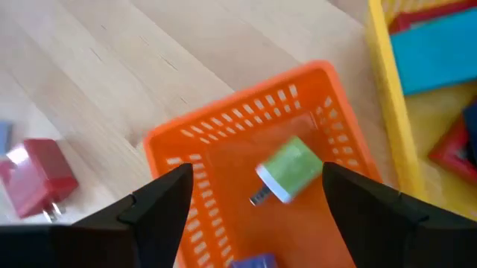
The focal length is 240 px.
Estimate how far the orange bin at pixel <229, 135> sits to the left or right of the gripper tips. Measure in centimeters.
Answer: 1.7 centimeters to the left
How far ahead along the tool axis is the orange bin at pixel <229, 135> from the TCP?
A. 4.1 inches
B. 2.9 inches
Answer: B
